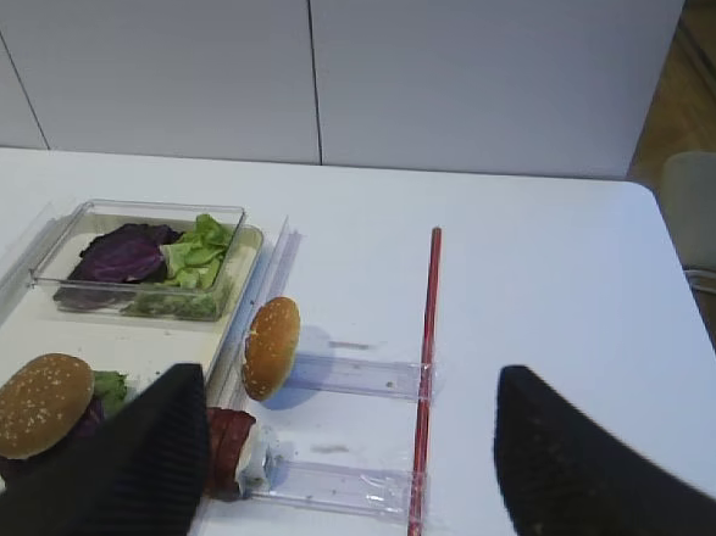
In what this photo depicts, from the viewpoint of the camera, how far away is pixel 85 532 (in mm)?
70

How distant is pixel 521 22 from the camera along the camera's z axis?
64.8 cm

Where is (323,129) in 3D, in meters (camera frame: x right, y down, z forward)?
(-0.045, -0.183, 0.781)

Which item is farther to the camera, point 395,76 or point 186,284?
point 395,76

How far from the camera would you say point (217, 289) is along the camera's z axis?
1.985ft

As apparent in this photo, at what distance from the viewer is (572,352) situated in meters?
0.58

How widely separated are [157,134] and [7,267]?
0.26 meters

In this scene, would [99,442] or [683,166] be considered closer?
[99,442]

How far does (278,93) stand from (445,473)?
497 mm

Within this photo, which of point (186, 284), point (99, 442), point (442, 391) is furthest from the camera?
point (186, 284)

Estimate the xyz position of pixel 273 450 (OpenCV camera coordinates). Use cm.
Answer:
(-7.1, 15.3, 51.0)

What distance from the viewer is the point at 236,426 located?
18.21 inches

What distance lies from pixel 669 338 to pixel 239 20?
0.57 m

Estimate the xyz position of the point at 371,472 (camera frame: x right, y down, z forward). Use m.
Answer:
(0.011, 0.166, 0.494)

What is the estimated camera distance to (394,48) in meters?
0.69

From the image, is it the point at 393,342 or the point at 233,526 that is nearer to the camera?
the point at 233,526

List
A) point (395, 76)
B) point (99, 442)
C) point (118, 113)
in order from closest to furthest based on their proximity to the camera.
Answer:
point (99, 442), point (395, 76), point (118, 113)

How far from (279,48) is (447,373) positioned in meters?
0.43

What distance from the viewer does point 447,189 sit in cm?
77.1

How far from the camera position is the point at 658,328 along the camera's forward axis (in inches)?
23.47

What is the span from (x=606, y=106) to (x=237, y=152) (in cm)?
47.9

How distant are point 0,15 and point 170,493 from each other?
822mm

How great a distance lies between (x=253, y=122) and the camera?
30.92 inches
